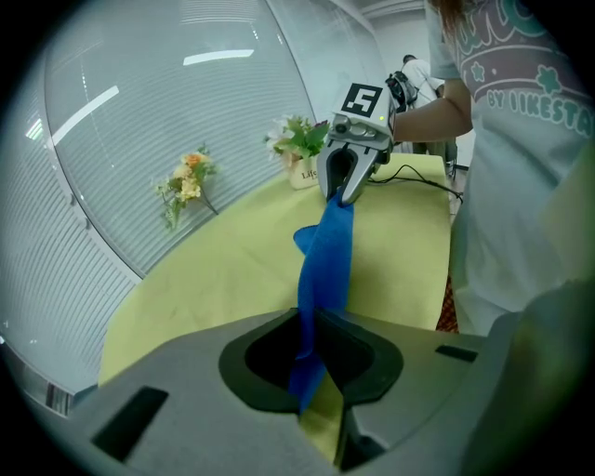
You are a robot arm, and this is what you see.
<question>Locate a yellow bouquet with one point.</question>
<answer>(188, 181)</answer>
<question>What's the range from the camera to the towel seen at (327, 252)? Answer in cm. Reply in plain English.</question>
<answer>Somewhere near 15.0 centimeters.</answer>
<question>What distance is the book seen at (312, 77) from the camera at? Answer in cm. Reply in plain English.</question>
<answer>I don't see a book.</answer>
